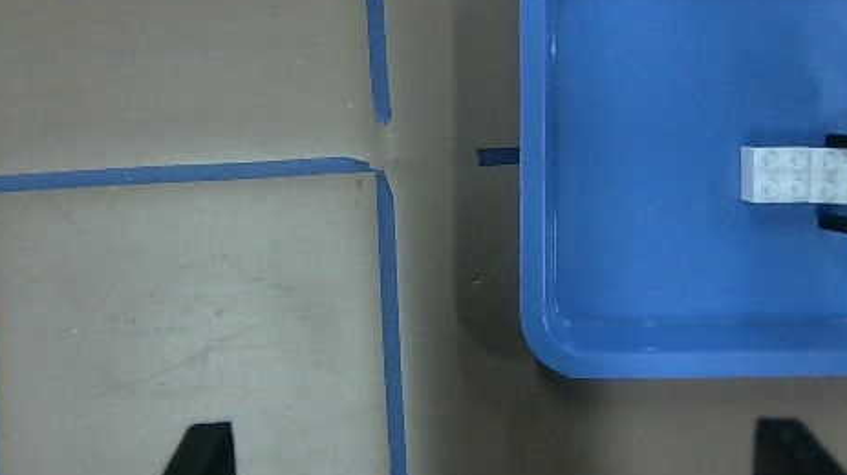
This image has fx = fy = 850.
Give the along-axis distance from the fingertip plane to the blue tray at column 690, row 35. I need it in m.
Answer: It's 0.358 m.
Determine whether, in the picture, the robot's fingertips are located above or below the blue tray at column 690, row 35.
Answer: The robot's fingertips appear below the blue tray at column 690, row 35 in the picture.
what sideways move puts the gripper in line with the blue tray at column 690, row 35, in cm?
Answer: Roughly 13.9 cm right.
